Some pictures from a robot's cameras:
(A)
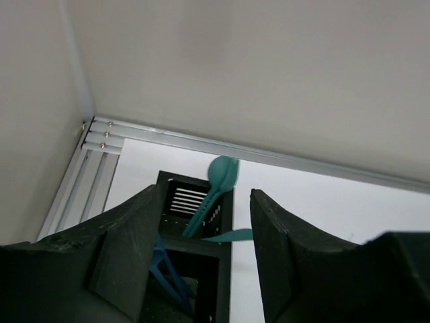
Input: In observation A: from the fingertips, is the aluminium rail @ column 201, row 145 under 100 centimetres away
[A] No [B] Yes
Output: [B] Yes
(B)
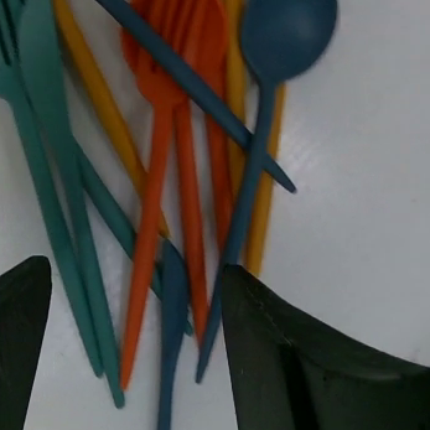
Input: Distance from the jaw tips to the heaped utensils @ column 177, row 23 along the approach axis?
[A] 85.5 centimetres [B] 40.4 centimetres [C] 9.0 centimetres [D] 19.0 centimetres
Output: [C] 9.0 centimetres
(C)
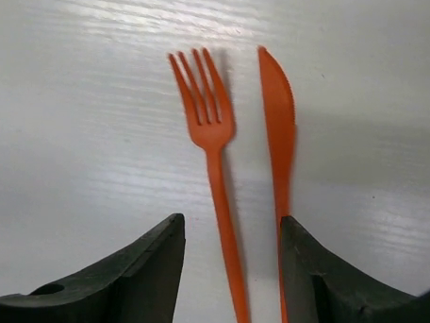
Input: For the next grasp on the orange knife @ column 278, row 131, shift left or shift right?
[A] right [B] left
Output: [A] right
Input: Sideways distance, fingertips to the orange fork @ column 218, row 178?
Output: 0.8 centimetres to the left
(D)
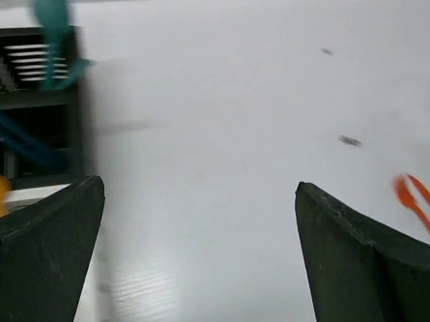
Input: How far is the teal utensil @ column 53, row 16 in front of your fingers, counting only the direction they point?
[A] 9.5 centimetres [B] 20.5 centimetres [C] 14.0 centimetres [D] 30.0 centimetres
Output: [B] 20.5 centimetres
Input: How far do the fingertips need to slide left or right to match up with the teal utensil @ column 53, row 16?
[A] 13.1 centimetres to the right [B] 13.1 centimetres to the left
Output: [B] 13.1 centimetres to the left
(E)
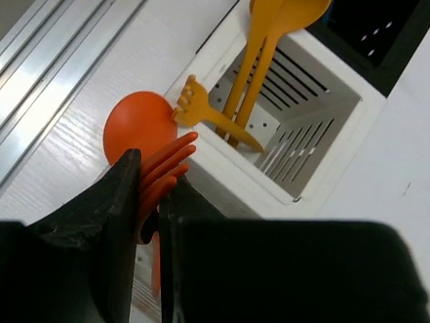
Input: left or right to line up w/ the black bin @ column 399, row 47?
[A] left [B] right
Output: [B] right
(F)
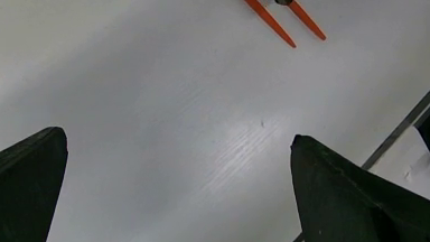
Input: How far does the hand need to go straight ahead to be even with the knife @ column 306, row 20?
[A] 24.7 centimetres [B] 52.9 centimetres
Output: [A] 24.7 centimetres
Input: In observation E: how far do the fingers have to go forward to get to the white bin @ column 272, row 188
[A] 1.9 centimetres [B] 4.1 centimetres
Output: [A] 1.9 centimetres
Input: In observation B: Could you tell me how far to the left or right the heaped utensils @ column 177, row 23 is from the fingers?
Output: 1.5 centimetres to the right
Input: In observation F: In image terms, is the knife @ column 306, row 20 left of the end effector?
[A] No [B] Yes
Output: [A] No
